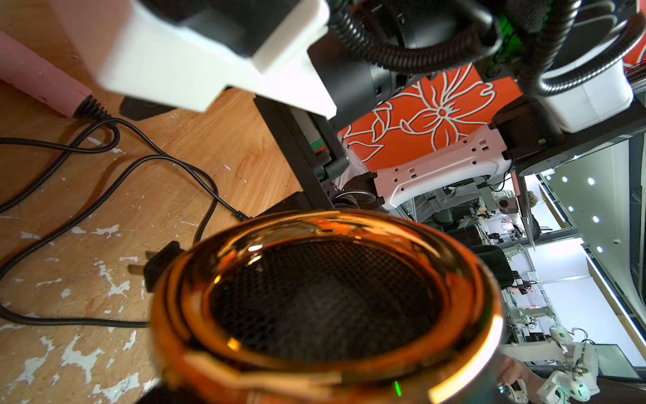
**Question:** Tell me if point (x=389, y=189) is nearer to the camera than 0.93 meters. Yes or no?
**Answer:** Yes

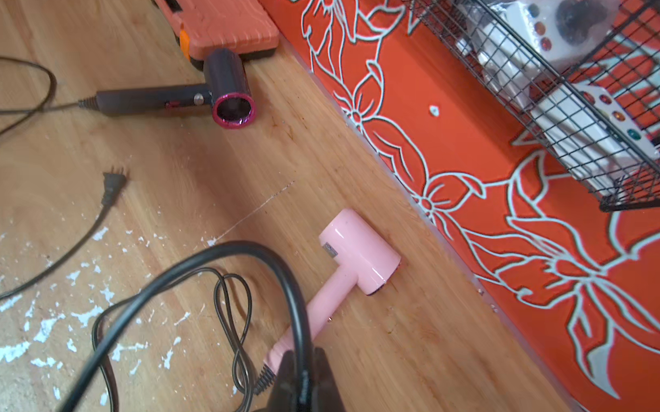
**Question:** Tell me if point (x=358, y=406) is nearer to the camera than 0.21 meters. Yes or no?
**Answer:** No

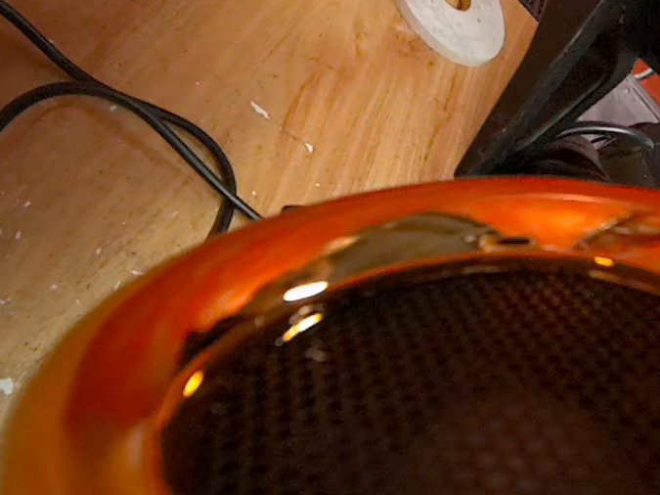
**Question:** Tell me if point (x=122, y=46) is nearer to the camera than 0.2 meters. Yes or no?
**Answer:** No

